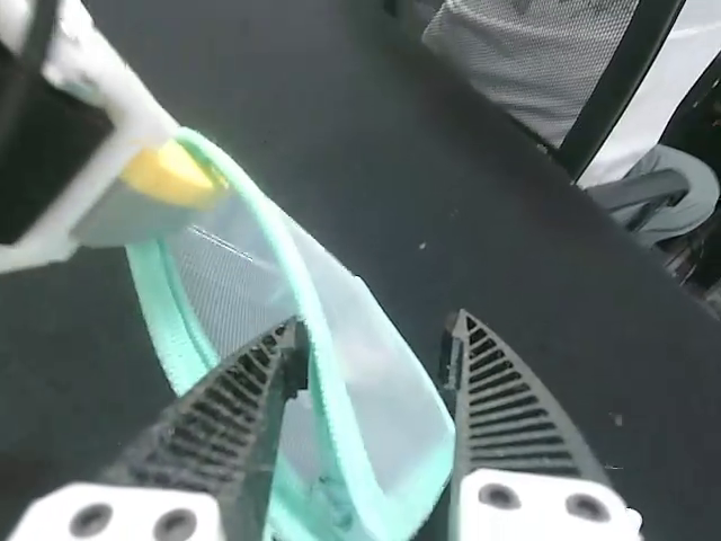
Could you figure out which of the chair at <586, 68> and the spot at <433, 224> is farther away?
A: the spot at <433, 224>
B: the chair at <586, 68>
B
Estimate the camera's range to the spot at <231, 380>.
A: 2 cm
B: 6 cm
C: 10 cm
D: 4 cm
C
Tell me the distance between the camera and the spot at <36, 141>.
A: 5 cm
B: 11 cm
B
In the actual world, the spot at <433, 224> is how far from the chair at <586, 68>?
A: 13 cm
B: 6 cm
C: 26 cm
C
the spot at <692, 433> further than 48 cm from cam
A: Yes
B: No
B
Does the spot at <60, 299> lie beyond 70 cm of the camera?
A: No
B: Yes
A
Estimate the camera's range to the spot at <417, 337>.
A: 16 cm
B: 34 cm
B
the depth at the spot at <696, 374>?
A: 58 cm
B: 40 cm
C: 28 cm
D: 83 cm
B
